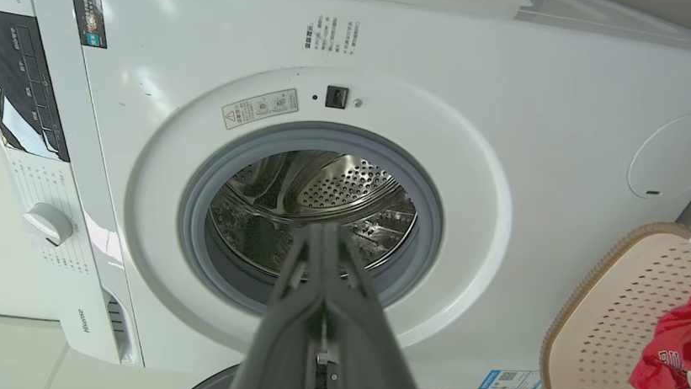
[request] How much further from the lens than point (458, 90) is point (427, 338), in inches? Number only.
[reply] 9.1
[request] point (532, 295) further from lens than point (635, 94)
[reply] yes
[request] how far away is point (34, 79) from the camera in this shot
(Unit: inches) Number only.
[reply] 15.5
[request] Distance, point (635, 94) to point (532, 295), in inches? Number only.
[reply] 11.8
